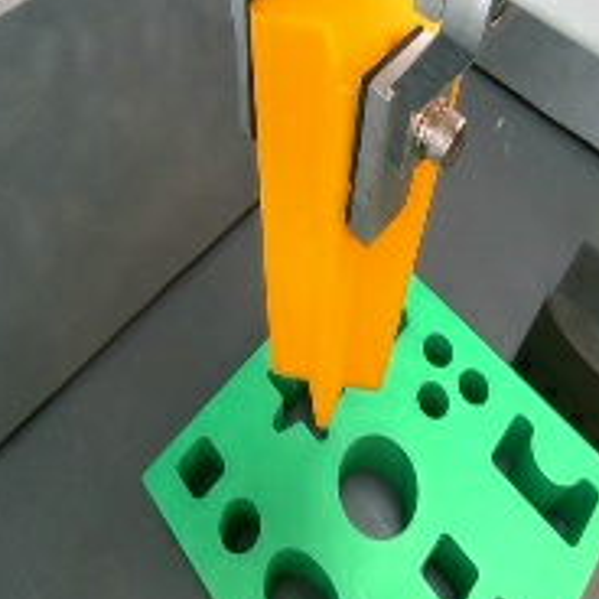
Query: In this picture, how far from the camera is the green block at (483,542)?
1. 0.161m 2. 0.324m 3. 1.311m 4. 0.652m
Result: 2
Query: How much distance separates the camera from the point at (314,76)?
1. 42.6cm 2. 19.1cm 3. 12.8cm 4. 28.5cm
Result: 3
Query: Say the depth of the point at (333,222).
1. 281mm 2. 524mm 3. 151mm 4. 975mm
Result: 3
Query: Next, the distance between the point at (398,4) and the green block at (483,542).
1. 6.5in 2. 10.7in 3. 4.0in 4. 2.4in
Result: 2
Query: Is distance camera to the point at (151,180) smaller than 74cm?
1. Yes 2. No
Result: 1
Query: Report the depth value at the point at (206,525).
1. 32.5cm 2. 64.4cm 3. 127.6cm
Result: 1
